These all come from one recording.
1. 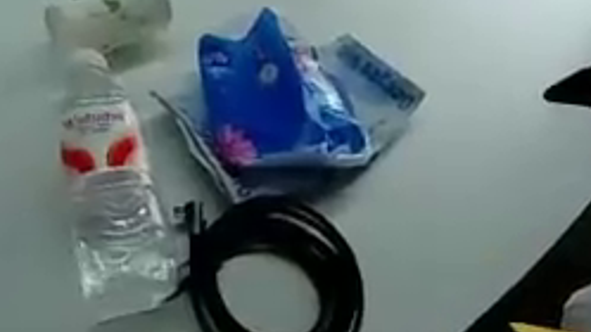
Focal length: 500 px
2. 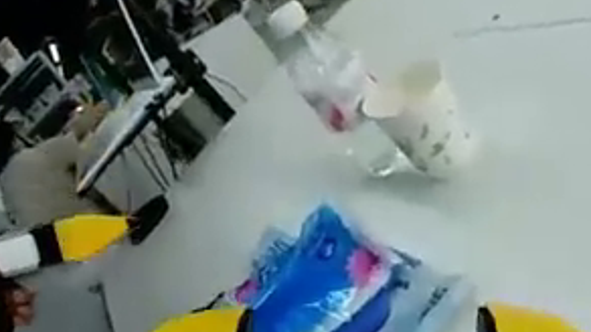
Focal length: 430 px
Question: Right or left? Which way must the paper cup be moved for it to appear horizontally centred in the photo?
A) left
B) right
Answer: A)

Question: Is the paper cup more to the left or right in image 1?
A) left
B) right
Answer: A)

